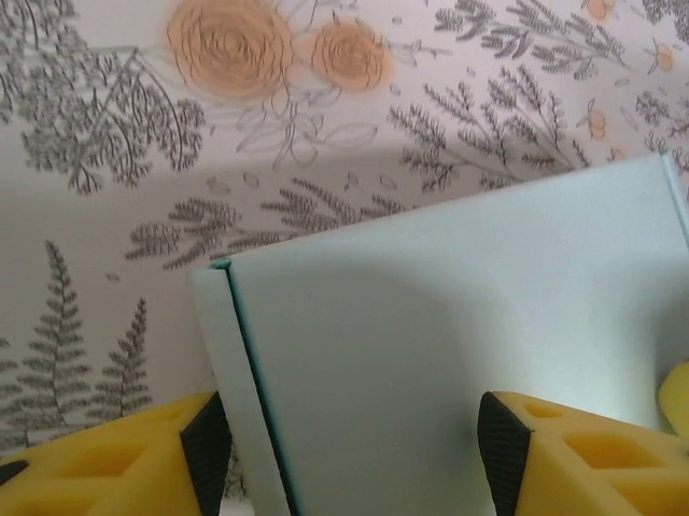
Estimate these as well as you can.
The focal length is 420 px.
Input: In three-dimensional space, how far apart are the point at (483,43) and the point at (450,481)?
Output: 166mm
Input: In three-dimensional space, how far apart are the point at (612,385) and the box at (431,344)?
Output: 59mm
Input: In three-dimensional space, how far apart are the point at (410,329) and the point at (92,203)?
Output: 95mm
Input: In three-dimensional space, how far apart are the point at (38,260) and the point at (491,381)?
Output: 121mm
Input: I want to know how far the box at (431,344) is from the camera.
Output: 95mm
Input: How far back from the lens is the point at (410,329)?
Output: 93mm
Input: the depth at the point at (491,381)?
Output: 100mm
